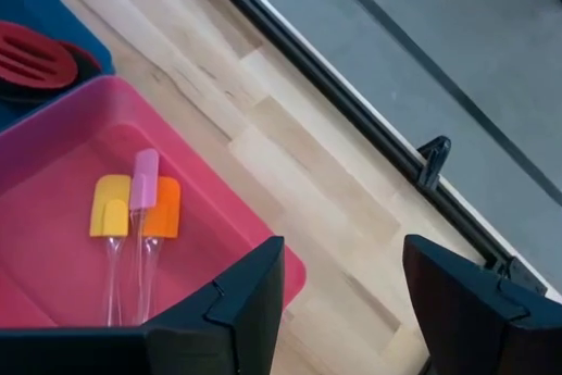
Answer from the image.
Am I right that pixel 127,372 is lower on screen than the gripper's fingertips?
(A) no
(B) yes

B

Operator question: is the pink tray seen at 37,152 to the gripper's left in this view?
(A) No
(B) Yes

B

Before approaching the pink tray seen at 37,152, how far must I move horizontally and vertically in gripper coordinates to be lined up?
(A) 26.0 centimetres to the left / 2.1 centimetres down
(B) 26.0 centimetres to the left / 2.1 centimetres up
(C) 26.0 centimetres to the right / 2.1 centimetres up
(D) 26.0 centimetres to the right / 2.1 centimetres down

A

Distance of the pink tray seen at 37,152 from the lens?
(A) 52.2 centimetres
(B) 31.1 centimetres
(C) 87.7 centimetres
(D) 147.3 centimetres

B

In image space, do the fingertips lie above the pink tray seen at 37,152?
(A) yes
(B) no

B

